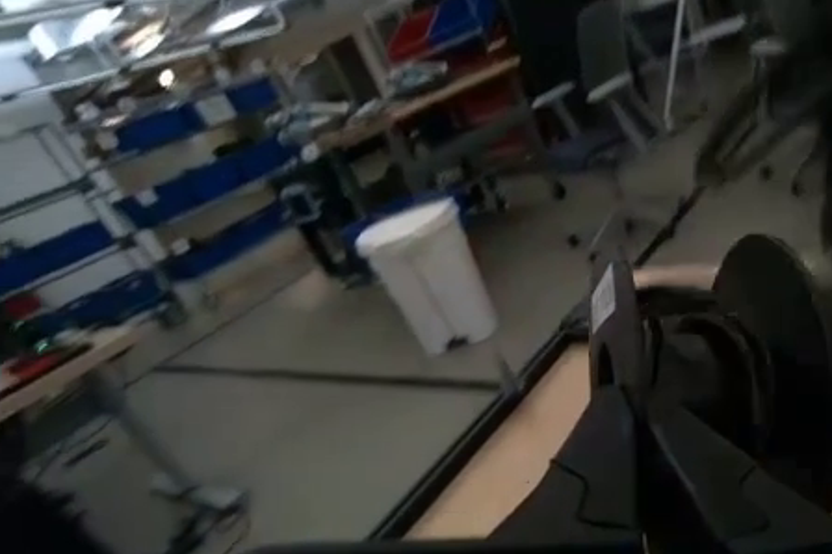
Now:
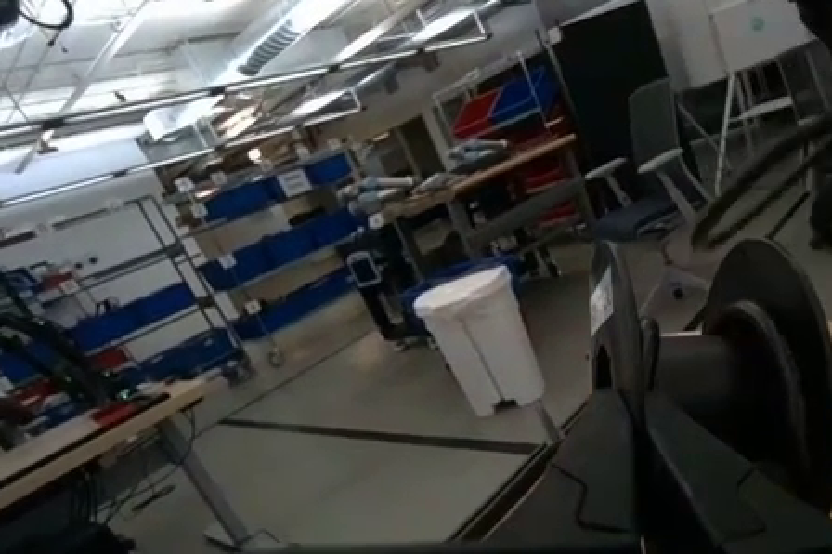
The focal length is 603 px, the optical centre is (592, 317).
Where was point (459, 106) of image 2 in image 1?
[394, 26]
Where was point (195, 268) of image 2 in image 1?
[110, 205]
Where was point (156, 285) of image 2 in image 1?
[67, 224]
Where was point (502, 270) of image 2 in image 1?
[448, 204]
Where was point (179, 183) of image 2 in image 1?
[81, 109]
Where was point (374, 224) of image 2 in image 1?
[308, 155]
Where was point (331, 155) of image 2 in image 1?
[255, 79]
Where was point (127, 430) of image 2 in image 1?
[49, 384]
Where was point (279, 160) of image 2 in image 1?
[196, 84]
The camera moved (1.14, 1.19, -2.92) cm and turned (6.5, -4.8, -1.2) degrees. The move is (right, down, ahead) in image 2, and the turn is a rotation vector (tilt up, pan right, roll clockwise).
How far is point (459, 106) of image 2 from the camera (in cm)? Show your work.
Match in image 1: (394, 26)
Lens distortion: small
Without the rotation = (394, 26) rotated by (-6.5, 4.8, 1.2) degrees = (461, 108)
Parallax in x = 461 − 459 = 2 px, too small to triangulate
Depth by eye ≈ 542.9 cm
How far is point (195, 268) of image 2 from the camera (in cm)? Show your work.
Match in image 1: (110, 205)
Lens distortion: small
Without the rotation = (110, 205) rotated by (-6.5, 4.8, 1.2) degrees = (195, 270)
Parallax in y = 270 − 268 = 2 px, too small to triangulate
Depth by eye ≈ 488.8 cm
